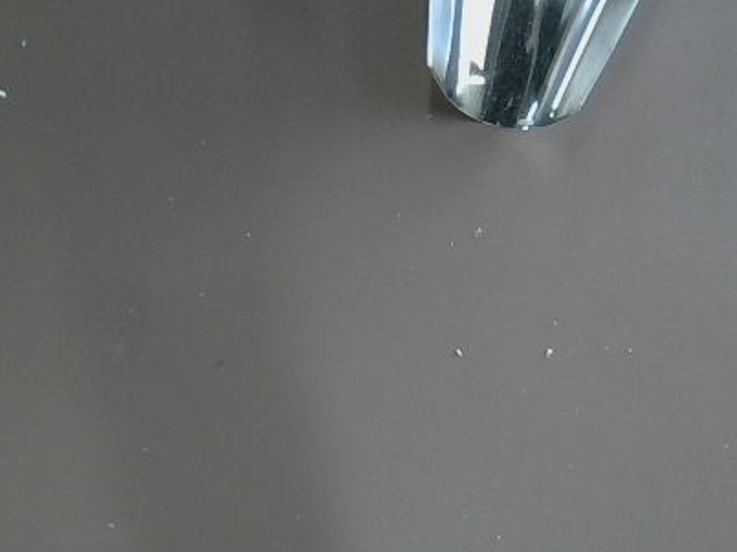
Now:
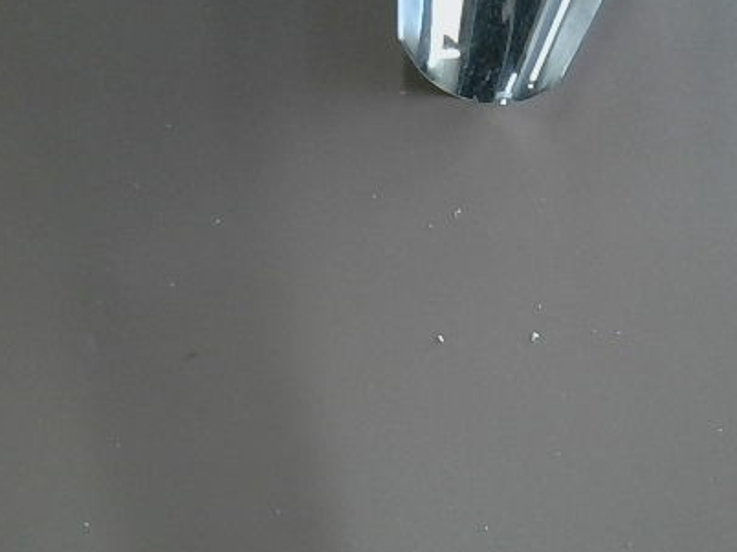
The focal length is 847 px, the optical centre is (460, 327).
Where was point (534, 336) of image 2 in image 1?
[548, 352]
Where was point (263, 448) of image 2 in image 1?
[284, 455]
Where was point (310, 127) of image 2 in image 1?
[339, 147]
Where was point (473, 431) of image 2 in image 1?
[488, 443]
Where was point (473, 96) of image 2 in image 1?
[496, 121]
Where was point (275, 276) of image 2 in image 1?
[302, 288]
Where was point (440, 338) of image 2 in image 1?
[459, 352]
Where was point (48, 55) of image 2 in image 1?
[90, 73]
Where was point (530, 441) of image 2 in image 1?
[543, 453]
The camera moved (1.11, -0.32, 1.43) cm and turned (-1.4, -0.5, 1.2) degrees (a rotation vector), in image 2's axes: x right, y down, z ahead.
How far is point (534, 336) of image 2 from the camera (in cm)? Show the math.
In image 1: (548, 352)
Lens distortion: small
Corrected for the turn = (548, 352) rotated by (1.4, 0.5, -1.2) degrees = (556, 329)
Disparity in x = 556 - 534 = 22 px
Pixels from centre = 556 - 460 = 96 px
Depth = (focal length × move right - pixels from centre × move ahead) / disparity = (847 × 1.11 - 96 × 1.43) / 22 = (940.17 - 137.28) / 22 = 802.89 / 22 = 36.5 cm
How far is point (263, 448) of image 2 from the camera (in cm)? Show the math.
In image 1: (284, 455)
Lens distortion: small
Corrected for the turn = (284, 455) rotated by (1.4, 0.5, -1.2) degrees = (295, 437)
Disparity in x = 295 - 263 = 32 px
Pixels from centre = 295 - 460 = -165 px
Depth = (focal length × move right - pixels from centre × move ahead) / disparity = (847 × 1.11 - (-165) × 1.43) / 32 = (940.17 - (-235.95)) / 32 = 1176.12 / 32 = 36.8 cm
